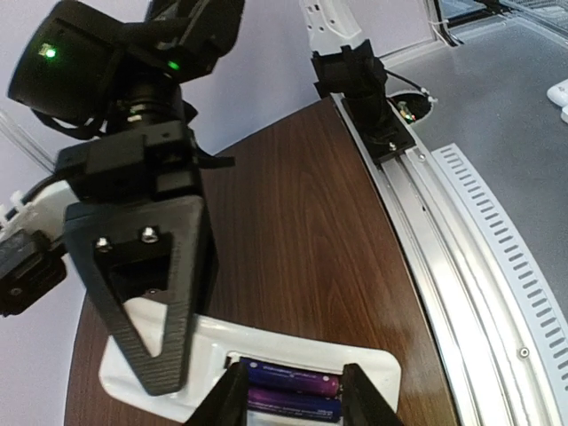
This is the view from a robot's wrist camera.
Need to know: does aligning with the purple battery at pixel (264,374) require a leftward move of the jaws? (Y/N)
Y.
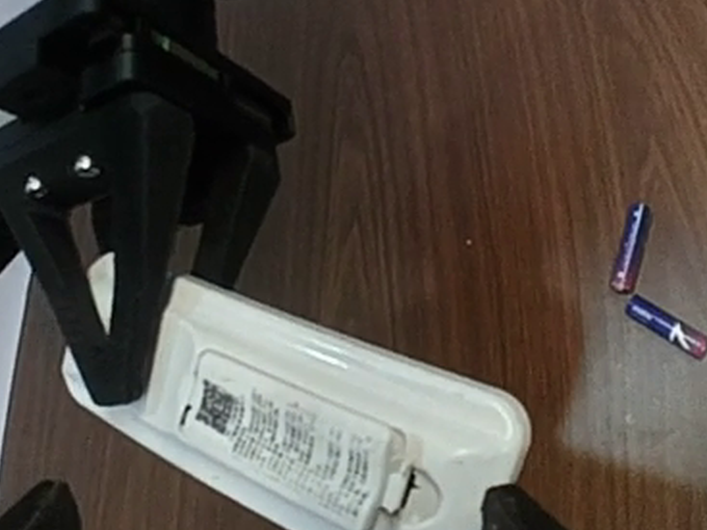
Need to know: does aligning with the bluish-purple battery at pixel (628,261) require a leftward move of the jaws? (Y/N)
N.
